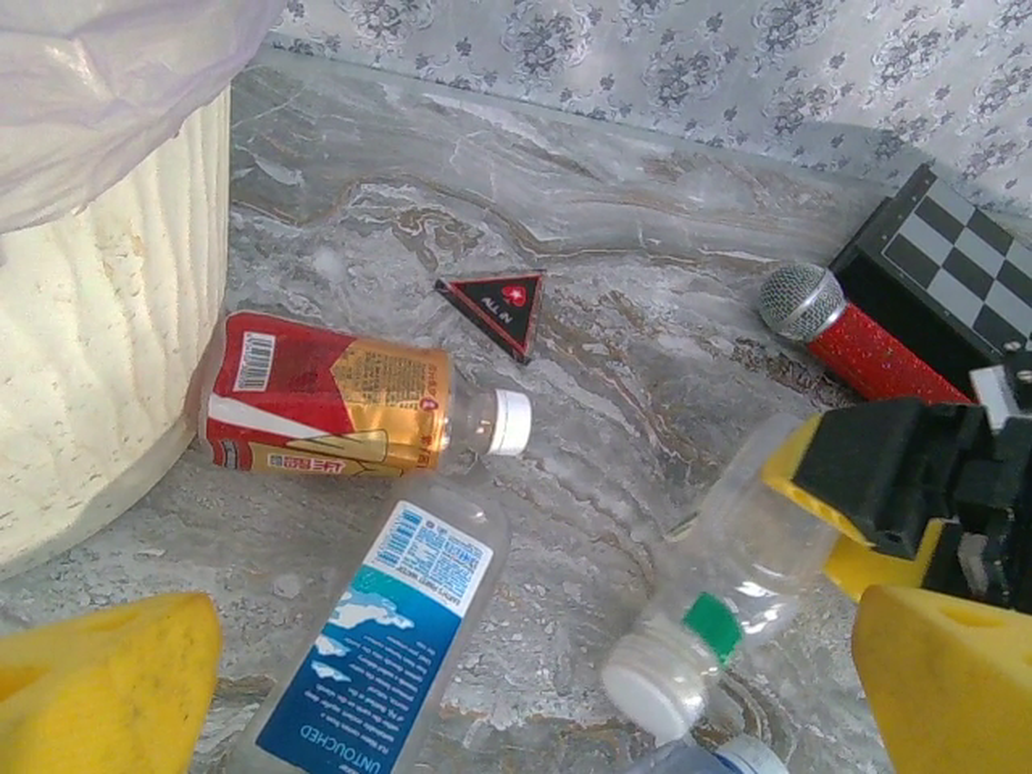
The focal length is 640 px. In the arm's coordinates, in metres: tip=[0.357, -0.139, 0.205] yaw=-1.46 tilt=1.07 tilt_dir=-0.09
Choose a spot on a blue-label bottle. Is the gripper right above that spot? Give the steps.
Blue-label bottle: at (384, 636)
Going straight down, the gripper lands at: (391, 721)
Offset right in the picture ≈ -0.006 m
Offset up in the picture ≈ 0.025 m
Picture right, in the arm's axes = (cos(yaw), sin(yaw)) = (cos(-1.46), sin(-1.46)) = (0.111, -0.994)
Picture up, in the arm's axes = (-sin(yaw), cos(yaw)) = (0.994, 0.111)
Move = offset right · picture right + offset up · picture up = -0.006 · (0.111, -0.994) + 0.025 · (0.994, 0.111) = (0.024, 0.009) m
Goal = tip + move = (0.357, -0.139) + (0.024, 0.009) = (0.381, -0.130) m
Length of the move = √(0.024² + 0.009²) = 0.026 m
Lined up (within 0.02 m)? 0.026 ≥ 0.02, so no
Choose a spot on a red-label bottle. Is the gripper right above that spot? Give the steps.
Red-label bottle: at (331, 415)
Going straight down, the gripper lands at: (391, 721)
Offset right in the picture ≈ -0.037 m
Offset up in the picture ≈ 0.104 m
Picture right, in the arm's axes = (cos(yaw), sin(yaw)) = (cos(-1.46), sin(-1.46)) = (0.111, -0.994)
Picture up, in the arm's axes = (-sin(yaw), cos(yaw)) = (0.994, 0.111)
Move = offset right · picture right + offset up · picture up = -0.037 · (0.111, -0.994) + 0.104 · (0.994, 0.111) = (0.099, 0.048) m
Goal = tip + move = (0.357, -0.139) + (0.099, 0.048) = (0.456, -0.091) m
Length of the move = √(0.099² + 0.048²) = 0.110 m
Lined up (within 0.02 m)? 0.110 ≥ 0.02, so no
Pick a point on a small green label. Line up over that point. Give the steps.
Small green label: at (711, 626)
Going straight down, the gripper lands at: (391, 721)
Offset right in the picture ≈ 0.121 m
Offset up in the picture ≈ 0.038 m
Picture right, in the arm's axes = (cos(yaw), sin(yaw)) = (cos(-1.46), sin(-1.46)) = (0.111, -0.994)
Picture up, in the arm's axes = (-sin(yaw), cos(yaw)) = (0.994, 0.111)
Move = offset right · picture right + offset up · picture up = 0.121 · (0.111, -0.994) + 0.038 · (0.994, 0.111) = (0.051, -0.116) m
Goal = tip + move = (0.357, -0.139) + (0.051, -0.116) = (0.408, -0.255) m
Length of the move = √(0.051² + (-0.116)²) = 0.127 m
Already lined up (within 0.02 m)? 0.127 ≥ 0.02, so no
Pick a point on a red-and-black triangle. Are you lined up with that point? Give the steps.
Red-and-black triangle: at (497, 307)
Going straight down, the gripper lands at: (391, 721)
Offset right in the picture ≈ 0.039 m
Offset up in the picture ≈ 0.213 m
Picture right, in the arm's axes = (cos(yaw), sin(yaw)) = (cos(-1.46), sin(-1.46)) = (0.111, -0.994)
Picture up, in the arm's axes = (-sin(yaw), cos(yaw)) = (0.994, 0.111)
Move = offset right · picture right + offset up · picture up = 0.039 · (0.111, -0.994) + 0.213 · (0.994, 0.111) = (0.216, -0.015) m
Goal = tip + move = (0.357, -0.139) + (0.216, -0.015) = (0.573, -0.154) m
Length of the move = √(0.216² + (-0.015)²) = 0.217 m
Lined up (within 0.02 m)? 0.217 ≥ 0.02, so no
